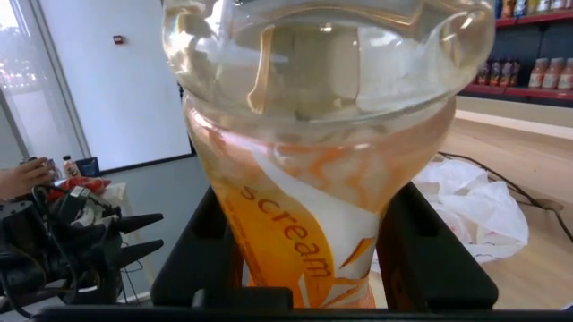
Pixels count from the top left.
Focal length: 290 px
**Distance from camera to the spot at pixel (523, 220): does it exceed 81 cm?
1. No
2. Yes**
1.

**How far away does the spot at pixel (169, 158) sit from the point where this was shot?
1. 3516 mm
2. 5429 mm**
1.

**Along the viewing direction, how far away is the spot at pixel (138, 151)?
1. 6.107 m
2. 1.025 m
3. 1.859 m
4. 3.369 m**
4.

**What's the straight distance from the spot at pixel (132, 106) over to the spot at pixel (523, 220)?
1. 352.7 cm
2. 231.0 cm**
1.

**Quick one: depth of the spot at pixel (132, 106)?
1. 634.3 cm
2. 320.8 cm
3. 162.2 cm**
2.

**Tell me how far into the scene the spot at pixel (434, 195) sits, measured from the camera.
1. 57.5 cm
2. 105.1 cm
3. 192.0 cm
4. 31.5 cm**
1.

